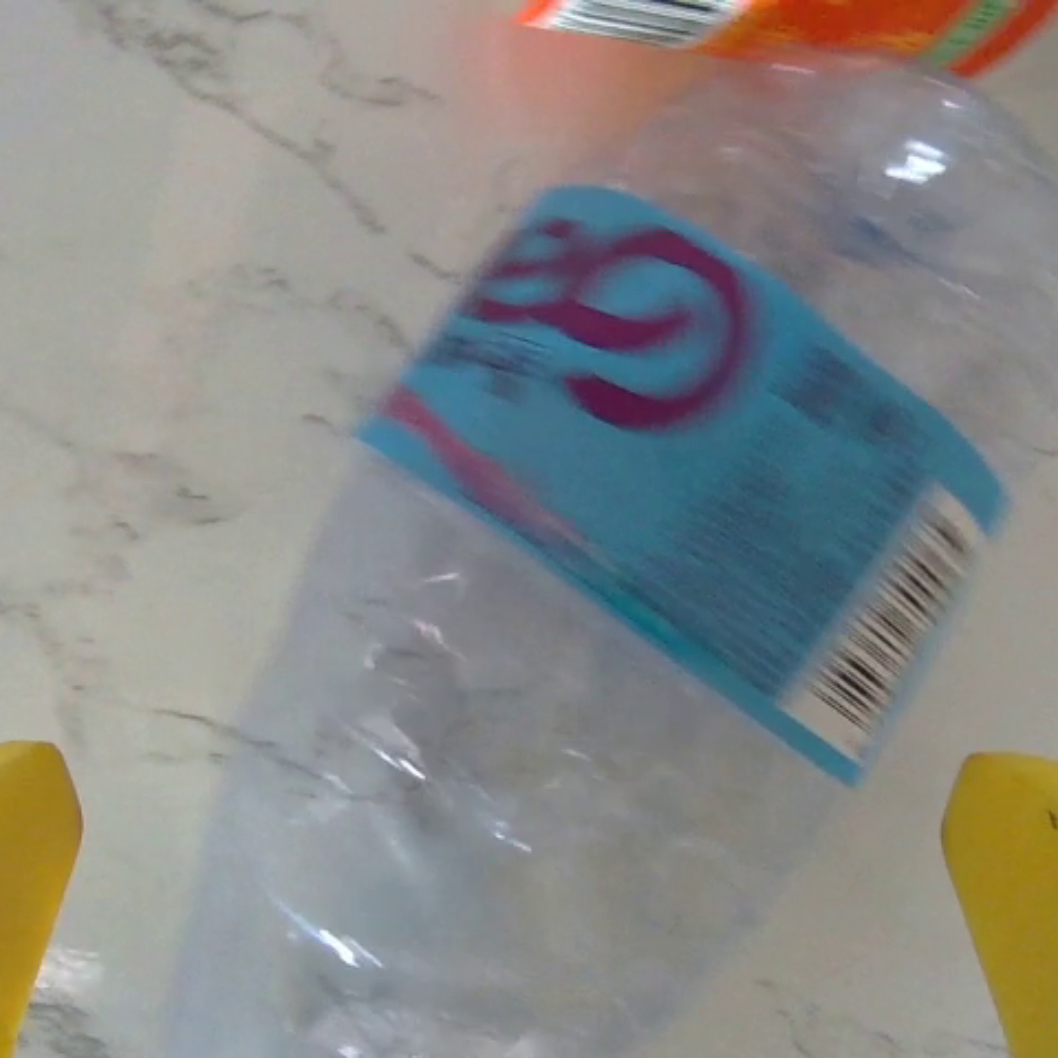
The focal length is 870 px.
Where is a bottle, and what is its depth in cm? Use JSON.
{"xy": [536, 770], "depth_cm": 15.7}
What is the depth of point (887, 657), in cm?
11.7
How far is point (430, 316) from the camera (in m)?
0.151
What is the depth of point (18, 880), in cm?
8.6
